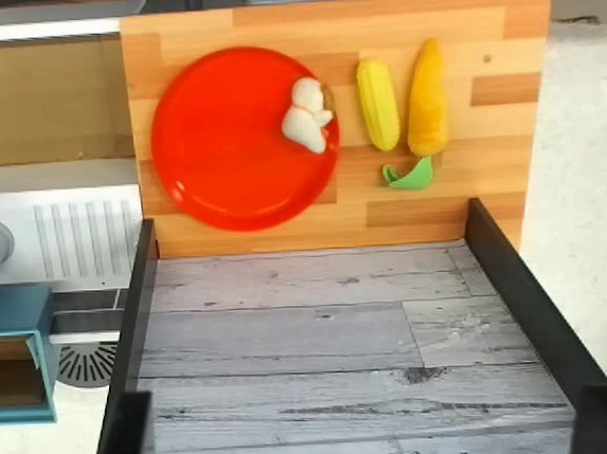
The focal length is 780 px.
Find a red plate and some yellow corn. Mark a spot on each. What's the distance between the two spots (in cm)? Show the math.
Red plate: pixel (242, 178), depth: about 76.0 cm
Yellow corn: pixel (374, 74), depth: about 70.1 cm
Difference across the image: about 14.4 cm
Depth difference = 76.0 - 70.1 = 5.9 cm
Distance = sqrt(difference across the image^2 + depth difference^2) = sqrt(14.4^2 + 5.9^2) = 15.6 cm
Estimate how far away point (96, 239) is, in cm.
79.4
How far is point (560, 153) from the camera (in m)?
1.289
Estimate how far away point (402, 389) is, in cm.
58.5
